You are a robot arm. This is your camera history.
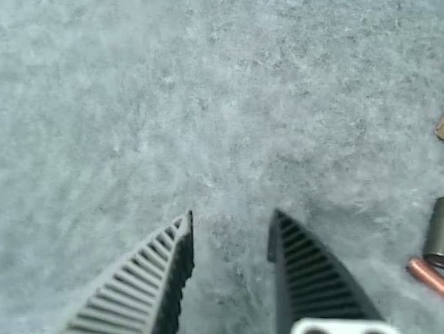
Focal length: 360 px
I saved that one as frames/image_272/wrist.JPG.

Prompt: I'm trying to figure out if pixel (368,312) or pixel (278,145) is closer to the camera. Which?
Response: That's pixel (368,312).

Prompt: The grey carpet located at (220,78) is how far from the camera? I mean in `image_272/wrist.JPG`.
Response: 8 in, roughly.

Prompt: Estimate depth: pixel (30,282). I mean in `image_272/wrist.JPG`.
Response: It's roughly 6 in from the lens.

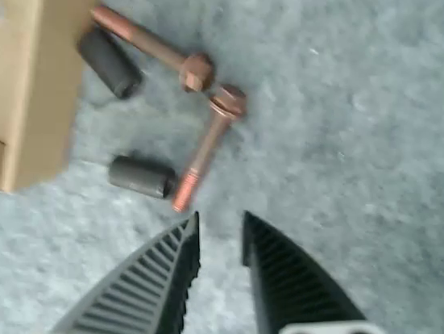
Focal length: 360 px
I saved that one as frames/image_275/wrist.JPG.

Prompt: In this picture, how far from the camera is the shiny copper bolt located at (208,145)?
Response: 7 in or so.

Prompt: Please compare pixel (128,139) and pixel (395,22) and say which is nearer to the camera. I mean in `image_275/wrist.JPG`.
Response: I'd say pixel (395,22).

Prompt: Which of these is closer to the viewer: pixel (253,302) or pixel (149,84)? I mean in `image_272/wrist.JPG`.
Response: The nearer one is pixel (253,302).

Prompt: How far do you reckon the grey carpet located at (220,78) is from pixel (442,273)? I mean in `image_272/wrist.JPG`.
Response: 6 in

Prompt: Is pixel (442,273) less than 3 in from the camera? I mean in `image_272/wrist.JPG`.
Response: No.

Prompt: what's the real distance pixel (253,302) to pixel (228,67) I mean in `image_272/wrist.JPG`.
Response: Approximately 5 in.

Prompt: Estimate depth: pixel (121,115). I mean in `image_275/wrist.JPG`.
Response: About 8 in.

